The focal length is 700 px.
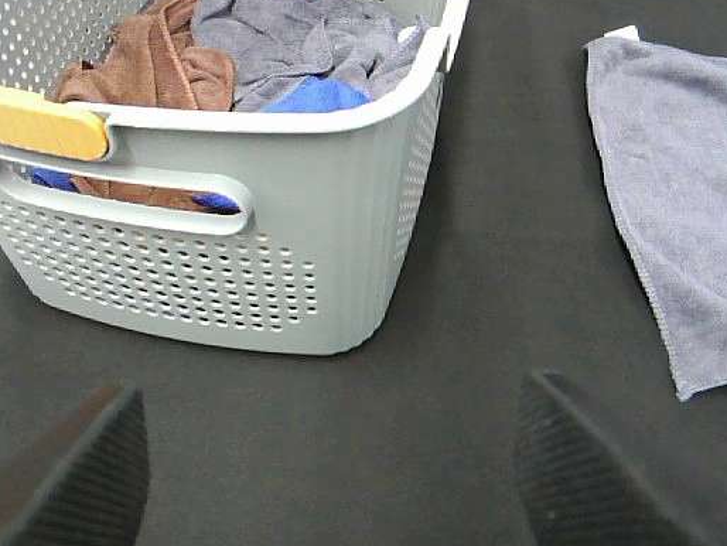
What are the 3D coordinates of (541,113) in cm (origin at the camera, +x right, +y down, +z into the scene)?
(13.9, -12.5, 55.3)

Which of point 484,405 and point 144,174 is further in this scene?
point 484,405

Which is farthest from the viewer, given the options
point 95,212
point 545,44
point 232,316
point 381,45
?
point 545,44

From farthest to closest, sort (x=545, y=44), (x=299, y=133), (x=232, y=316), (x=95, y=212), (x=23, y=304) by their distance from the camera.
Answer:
(x=545, y=44) > (x=23, y=304) > (x=232, y=316) > (x=95, y=212) > (x=299, y=133)

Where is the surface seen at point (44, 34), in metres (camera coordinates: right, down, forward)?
(-0.207, -0.155, 0.441)

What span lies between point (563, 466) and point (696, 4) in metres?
0.664

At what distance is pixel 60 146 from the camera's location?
271 millimetres

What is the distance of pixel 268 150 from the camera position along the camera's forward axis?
268mm

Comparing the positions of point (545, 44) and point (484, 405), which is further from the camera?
point (545, 44)

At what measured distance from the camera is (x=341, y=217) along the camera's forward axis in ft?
1.005

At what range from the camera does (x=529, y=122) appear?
1.796 feet

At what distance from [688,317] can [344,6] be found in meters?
0.338

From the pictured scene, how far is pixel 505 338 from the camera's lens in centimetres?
42.6

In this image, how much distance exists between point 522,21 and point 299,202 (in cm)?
42.4

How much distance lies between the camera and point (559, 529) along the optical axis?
0.107 metres

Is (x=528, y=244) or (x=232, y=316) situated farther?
(x=528, y=244)

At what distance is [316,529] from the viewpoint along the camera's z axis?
35.6 cm

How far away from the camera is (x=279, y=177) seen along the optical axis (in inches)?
11.06

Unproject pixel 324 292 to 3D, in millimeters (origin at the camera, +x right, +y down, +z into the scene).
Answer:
(-20, 10, 354)

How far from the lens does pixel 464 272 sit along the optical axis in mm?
457

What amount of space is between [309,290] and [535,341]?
15.3cm

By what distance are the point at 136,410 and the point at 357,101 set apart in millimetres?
387

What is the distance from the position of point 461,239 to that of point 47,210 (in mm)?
263
